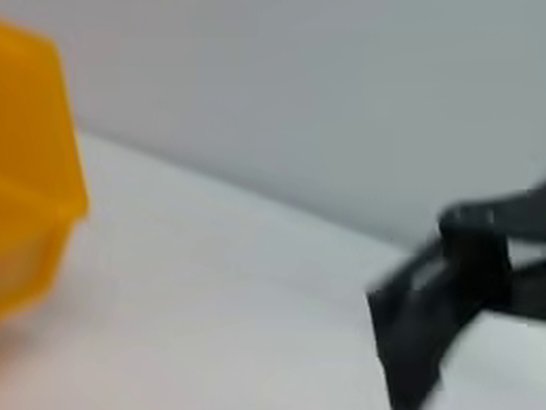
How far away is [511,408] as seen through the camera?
2.030ft

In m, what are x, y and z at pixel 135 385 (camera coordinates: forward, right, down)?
(0.522, -0.054, 0.071)

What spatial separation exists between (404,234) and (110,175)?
198mm

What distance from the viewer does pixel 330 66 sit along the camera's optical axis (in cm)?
83.5

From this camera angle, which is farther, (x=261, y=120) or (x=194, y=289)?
(x=261, y=120)

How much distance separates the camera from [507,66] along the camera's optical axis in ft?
2.668

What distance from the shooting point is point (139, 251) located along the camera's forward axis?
0.677 m

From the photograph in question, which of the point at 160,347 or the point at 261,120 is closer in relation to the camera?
the point at 160,347

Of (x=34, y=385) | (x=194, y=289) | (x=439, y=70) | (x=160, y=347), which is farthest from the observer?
(x=439, y=70)

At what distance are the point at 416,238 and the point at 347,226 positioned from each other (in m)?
0.047

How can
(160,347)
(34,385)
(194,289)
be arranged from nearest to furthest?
(34,385) < (160,347) < (194,289)

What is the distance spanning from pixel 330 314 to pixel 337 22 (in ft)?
0.771

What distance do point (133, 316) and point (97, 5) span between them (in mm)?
325

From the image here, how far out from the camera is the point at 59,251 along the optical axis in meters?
0.503

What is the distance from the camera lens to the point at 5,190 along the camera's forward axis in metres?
0.505

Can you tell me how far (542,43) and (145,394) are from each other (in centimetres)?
40.5

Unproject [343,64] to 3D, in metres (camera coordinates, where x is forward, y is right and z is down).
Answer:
(0.833, 0.046, -0.092)

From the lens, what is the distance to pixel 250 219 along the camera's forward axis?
0.794m

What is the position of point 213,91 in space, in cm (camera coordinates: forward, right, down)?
(85.3, -4.0, -7.6)

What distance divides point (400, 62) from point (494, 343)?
21.1 cm

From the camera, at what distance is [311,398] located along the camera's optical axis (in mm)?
559

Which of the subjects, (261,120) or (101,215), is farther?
(261,120)

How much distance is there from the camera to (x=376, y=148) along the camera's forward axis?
84.2cm
